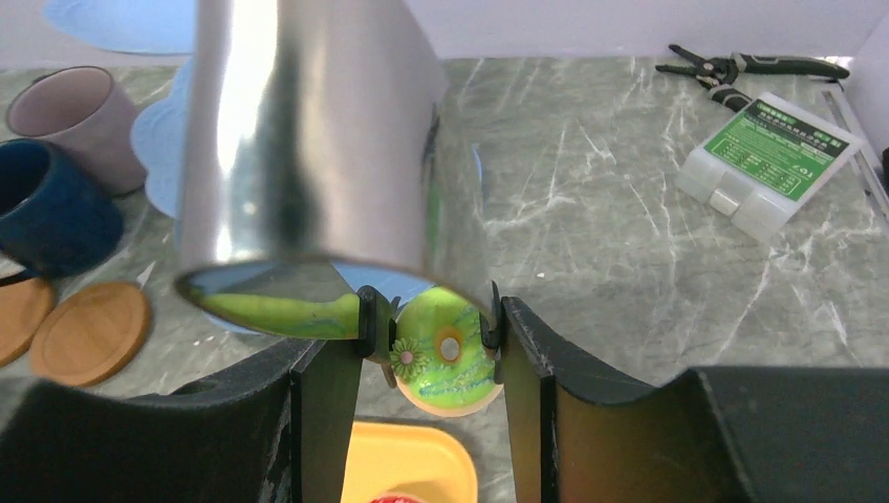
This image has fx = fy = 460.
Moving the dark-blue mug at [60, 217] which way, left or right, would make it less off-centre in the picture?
right
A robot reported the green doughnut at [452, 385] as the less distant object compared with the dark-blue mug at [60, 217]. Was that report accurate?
yes
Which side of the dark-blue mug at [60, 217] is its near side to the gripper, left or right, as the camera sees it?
right
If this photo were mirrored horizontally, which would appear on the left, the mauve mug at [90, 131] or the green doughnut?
the green doughnut
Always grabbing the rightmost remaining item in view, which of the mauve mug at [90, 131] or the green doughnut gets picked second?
the mauve mug
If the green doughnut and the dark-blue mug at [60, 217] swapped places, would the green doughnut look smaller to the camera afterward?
yes
